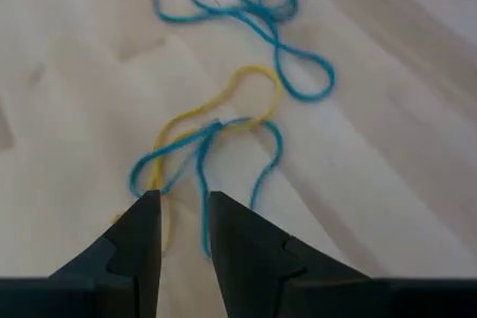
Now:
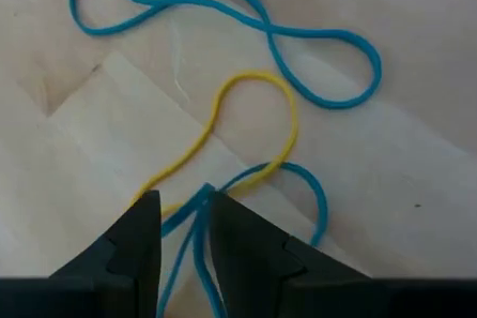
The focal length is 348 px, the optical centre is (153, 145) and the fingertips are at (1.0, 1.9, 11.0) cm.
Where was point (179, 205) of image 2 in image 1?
[192, 132]
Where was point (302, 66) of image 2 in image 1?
[289, 70]
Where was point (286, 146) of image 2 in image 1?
[266, 111]
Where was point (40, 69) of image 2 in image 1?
[121, 33]
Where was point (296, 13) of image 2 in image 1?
[296, 39]
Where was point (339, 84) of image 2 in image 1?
[308, 85]
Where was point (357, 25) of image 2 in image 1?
[328, 54]
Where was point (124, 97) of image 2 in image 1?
[174, 63]
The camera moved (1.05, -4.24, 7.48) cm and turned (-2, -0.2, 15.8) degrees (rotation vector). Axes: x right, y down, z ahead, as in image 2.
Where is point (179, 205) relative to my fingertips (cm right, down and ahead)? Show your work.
Same point in image 1: (192, 132)
Lens distortion: small
With the camera's turn undone = (192, 132) rotated by (2, 0.2, -15.8) degrees = (187, 110)
Parallax in y = 110 - 205 = -95 px
Pixels from centre = 110 - 145 = -35 px
Depth = (focal length × move down - pixels from centre × move ahead) / parallax = (348 × (-4.24) - (-35) × 7.48) / (-95) = (-1475.52 - (-261.8)) / (-95) = -1213.72 / (-95) = 12.8 cm
Right of the camera = (x - centre x) × depth / focal length = (179 - 153) × 12.8 / 348 = 1.0 cm
Down from the camera = (y - centre y) × depth / focal length = (205 - 145) × 12.8 / 348 = 2.2 cm
From the fingertips = (right, down, depth) - fingertips = (1.0, 2.2, 12.8) - (1.0, 1.9, 11.0) = (0.0, 0.3, 1.8) cm
Is that point where the fingertips would close? no
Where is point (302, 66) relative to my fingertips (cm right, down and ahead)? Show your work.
Same point in image 1: (289, 70)
Lens distortion: small
With the camera's turn undone = (289, 70) rotated by (2, 0.2, -15.8) degrees = (264, 22)
Parallax in y = 22 - 66 = -44 px
Pixels from centre = 22 - 145 = -123 px
Depth = (focal length × move down - pixels from centre × move ahead) / parallax = (348 × (-4.24) - (-123) × 7.48) / (-44) = (-1475.52 - (-920.04)) / (-44) = -555.48 / (-44) = 12.6 cm
Right of the camera = (x - centre x) × depth / focal length = (302 - 153) × 12.6 / 348 = 5.4 cm
Down from the camera = (y - centre y) × depth / focal length = (66 - 145) × 12.6 / 348 = -2.9 cm
From the fingertips = (right, down, depth) - fingertips = (5.4, -2.9, 12.6) - (1.0, 1.9, 11.0) = (4.4, -4.8, 1.6) cm
Is that point where the fingertips would close? no
